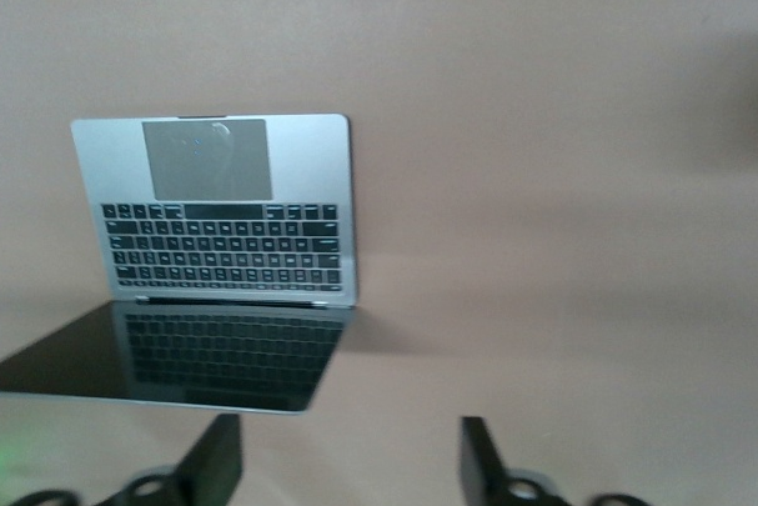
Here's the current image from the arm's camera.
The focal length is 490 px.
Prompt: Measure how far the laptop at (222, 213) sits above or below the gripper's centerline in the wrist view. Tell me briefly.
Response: About 6.8 cm up.

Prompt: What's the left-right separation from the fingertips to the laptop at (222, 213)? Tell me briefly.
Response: About 16.4 cm to the left.

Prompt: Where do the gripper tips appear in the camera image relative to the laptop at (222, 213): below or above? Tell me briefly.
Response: The gripper tips appear below the laptop at (222, 213) in the camera image.

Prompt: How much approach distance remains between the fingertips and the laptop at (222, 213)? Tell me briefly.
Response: 37.8 cm.

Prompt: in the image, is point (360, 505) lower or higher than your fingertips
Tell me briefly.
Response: Point (360, 505) is lower in the image.

